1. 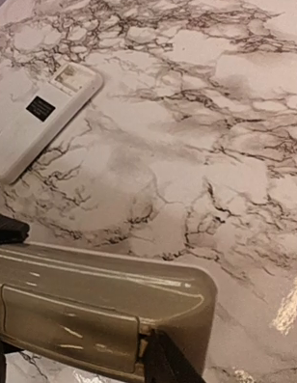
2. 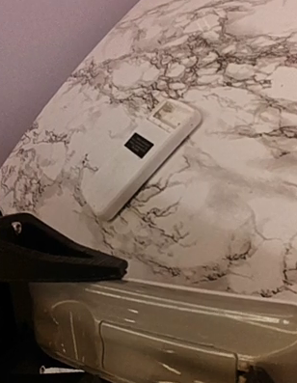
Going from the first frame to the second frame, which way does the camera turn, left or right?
left
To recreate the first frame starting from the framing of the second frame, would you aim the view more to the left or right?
right
